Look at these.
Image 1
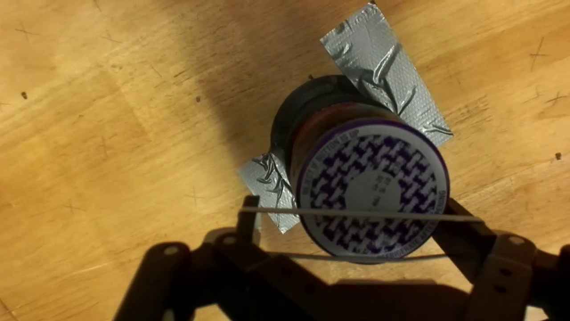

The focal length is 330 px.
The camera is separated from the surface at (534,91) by 10.2 inches.
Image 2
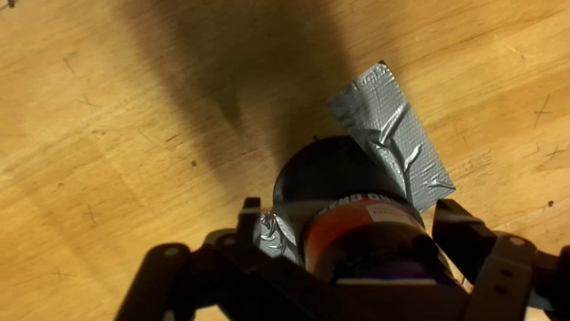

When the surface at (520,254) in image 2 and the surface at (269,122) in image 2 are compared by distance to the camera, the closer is the surface at (520,254) in image 2.
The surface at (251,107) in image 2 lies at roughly 9.3 inches from the camera.
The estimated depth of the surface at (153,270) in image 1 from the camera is 3.8 inches.
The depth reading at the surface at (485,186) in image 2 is 10.7 inches.
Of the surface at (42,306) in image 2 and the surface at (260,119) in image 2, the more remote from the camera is the surface at (42,306) in image 2.
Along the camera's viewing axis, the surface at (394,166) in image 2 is 10.1 inches out.
